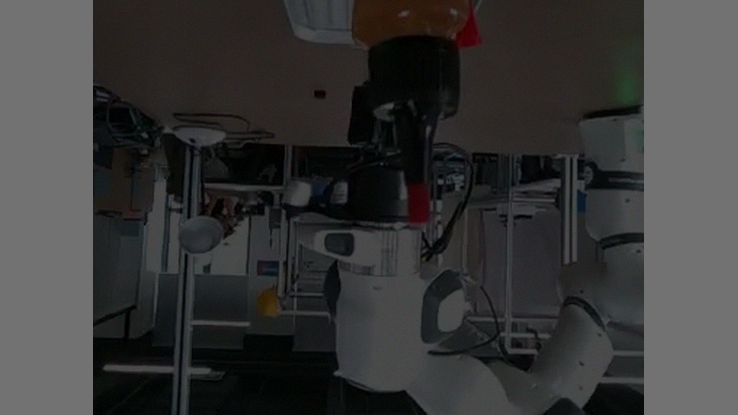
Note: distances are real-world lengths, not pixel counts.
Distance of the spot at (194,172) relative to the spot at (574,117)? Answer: roughly 105.9 cm
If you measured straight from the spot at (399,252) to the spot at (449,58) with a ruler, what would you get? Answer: Looks like 45.3 cm.
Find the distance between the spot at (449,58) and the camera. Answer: Around 12.4 cm.
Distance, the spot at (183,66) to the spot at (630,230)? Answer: 84.3 cm
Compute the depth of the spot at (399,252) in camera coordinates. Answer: 56.9 cm from the camera.
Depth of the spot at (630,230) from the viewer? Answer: Approximately 105.0 cm.
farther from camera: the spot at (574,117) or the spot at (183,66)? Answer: The spot at (574,117), by depth.
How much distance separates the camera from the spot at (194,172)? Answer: Estimated at 164.0 cm.
